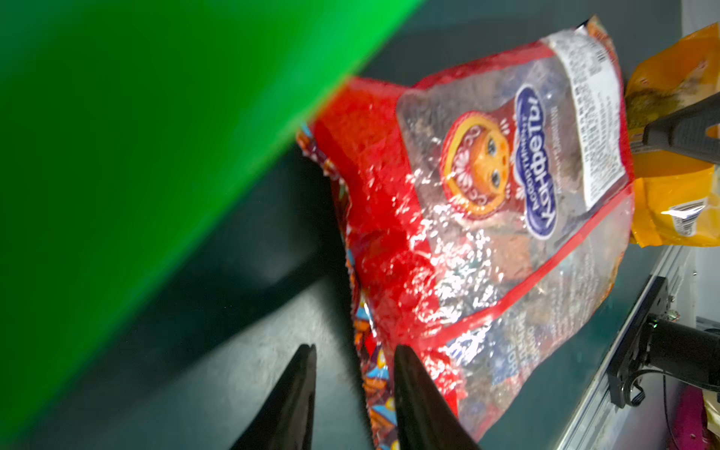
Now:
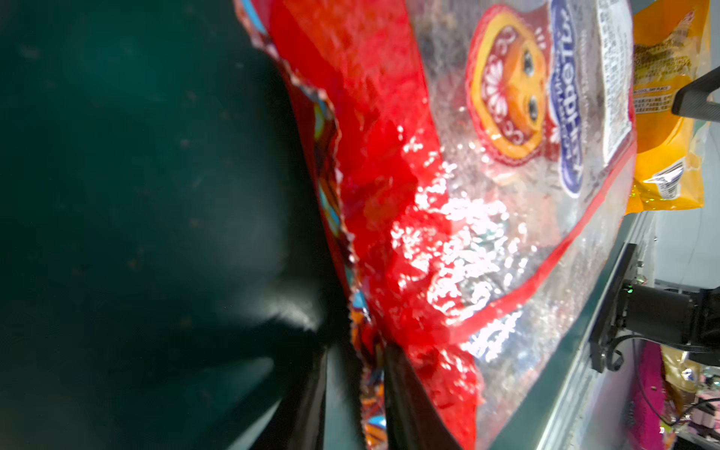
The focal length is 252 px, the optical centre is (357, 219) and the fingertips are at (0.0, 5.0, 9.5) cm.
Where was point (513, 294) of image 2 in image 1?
[482, 312]
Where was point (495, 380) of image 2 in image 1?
[475, 382]
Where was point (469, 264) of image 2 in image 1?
[445, 289]
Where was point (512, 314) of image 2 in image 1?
[483, 328]
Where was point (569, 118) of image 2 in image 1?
[536, 177]
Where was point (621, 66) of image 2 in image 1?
[603, 125]
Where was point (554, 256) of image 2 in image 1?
[524, 285]
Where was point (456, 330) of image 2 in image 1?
[436, 338]
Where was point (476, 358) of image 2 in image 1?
[452, 359]
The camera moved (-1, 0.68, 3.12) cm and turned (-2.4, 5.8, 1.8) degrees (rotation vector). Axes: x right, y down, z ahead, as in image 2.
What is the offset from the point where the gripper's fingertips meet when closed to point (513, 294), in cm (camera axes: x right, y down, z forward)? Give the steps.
Same point in image 1: (482, 312)
Lens distortion: small
Corrected for the turn = (482, 312) rotated by (2.4, -5.8, -1.8) degrees = (453, 293)
Shift in x = 453 - 513 = -60 px
Pixels from centre = 453 - 357 = 96 px
Depth = (focal length * move right - pixels from centre * move ahead) / shift = (252 * (-1) - 96 * 3.12) / (-60) = (-252 - 299.52) / (-60) = -551.52 / (-60) = 9.2 cm
Right of the camera: about 5.7 cm
Down from the camera: about 2.5 cm
From the fingertips = (right, down, depth) - fingertips = (5.7, 2.5, 9.2) - (0.0, 5.0, 9.5) = (5.7, -2.5, -0.3) cm
Between the fingers? no
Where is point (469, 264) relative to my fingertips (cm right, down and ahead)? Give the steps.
Same point in image 1: (445, 289)
Lens distortion: small
Corrected for the turn = (445, 289) rotated by (2.4, -5.8, -1.8) degrees = (418, 274)
Shift in x = 418 - 469 = -51 px
Pixels from centre = 418 - 357 = 61 px
Depth = (focal length * move right - pixels from centre * move ahead) / shift = (252 * (-1) - 61 * 3.12) / (-51) = (-252 - 190.32) / (-51) = -442.32 / (-51) = 8.7 cm
Right of the camera: about 3.9 cm
Down from the camera: about 1.4 cm
From the fingertips = (right, down, depth) - fingertips = (3.9, 1.4, 8.7) - (0.0, 5.0, 9.5) = (3.9, -3.6, -0.8) cm
Between the fingers? no
